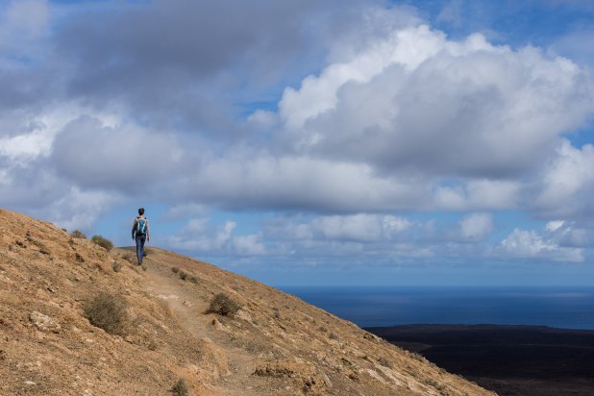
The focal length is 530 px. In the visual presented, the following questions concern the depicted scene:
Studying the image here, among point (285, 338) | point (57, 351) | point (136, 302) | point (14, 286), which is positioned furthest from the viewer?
point (285, 338)

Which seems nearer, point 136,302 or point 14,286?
point 14,286

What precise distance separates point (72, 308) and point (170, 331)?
12.2 feet

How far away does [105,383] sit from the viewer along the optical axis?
11.0m

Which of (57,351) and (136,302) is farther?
(136,302)

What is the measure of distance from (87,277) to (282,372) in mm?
7897

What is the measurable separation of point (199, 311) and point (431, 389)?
10921 millimetres

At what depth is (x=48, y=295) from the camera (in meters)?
14.5

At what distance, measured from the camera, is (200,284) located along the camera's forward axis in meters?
28.1

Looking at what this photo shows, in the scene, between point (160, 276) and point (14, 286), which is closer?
point (14, 286)

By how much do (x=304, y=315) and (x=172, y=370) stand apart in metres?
19.1

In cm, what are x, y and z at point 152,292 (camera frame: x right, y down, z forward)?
(-611, 406, 2285)

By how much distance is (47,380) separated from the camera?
991 centimetres

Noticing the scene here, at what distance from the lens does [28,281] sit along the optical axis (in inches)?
589

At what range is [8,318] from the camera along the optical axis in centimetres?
1171

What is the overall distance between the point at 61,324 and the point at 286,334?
38.4 ft

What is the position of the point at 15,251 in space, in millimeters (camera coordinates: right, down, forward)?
(-9081, 1771, 17804)

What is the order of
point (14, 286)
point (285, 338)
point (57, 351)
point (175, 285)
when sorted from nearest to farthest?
1. point (57, 351)
2. point (14, 286)
3. point (285, 338)
4. point (175, 285)

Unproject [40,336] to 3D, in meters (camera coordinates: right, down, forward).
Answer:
(-5.57, 3.05, 11.84)

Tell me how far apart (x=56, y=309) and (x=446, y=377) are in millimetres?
24359

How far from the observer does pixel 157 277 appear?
2763 cm

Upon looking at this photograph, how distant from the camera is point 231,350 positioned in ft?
60.3

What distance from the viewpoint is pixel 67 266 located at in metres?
18.9
